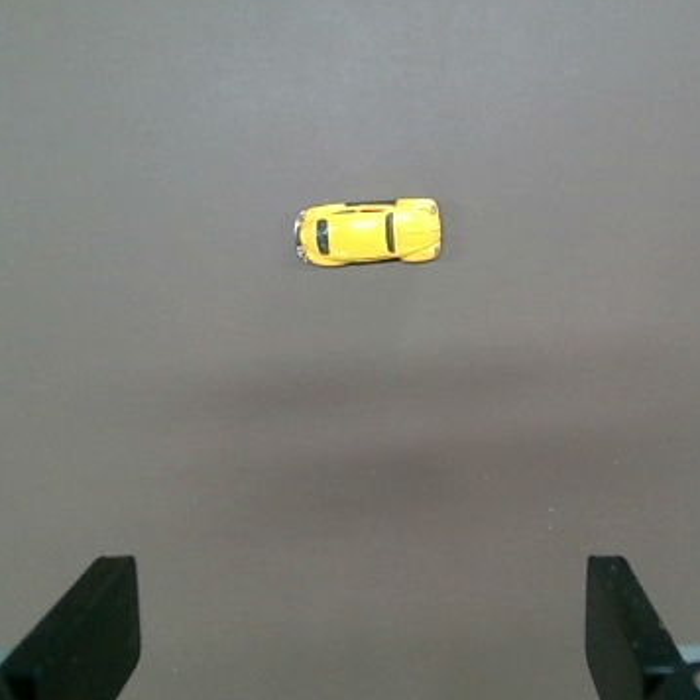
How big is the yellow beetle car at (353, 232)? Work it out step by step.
Real span ≈ 10.9 cm
Edge pixels: (296, 235), (441, 228)
Span in pixels = √((441 − 296)² + (235 − 228)²) = 145 px
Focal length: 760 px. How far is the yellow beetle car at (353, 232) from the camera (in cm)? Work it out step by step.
Depth = focal length × real span / span in pixels = 760 × 10.9 / 145 = 57.1 cm
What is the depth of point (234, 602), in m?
0.63
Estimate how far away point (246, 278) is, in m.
0.59
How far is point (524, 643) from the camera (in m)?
0.64
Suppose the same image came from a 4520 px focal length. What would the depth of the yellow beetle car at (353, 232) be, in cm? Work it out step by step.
Depth = focal length × real span / span in pixels = 4520 × 10.9 / 145 = 339.8 cm
